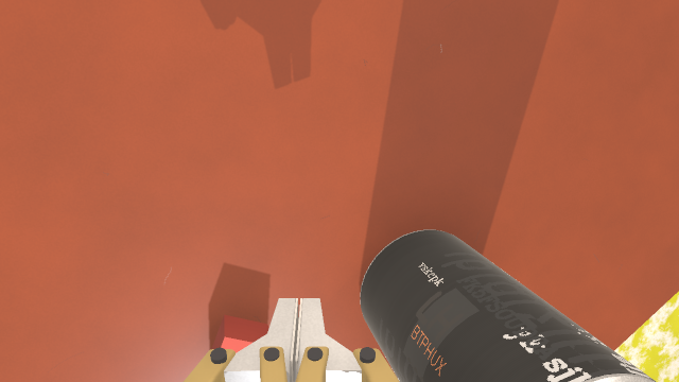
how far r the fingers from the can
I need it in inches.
It measures 2.3 inches.
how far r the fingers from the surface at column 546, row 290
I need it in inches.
It measures 6.7 inches.
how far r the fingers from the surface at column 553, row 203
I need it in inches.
It measures 6.4 inches.
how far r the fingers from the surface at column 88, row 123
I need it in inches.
It measures 4.5 inches.
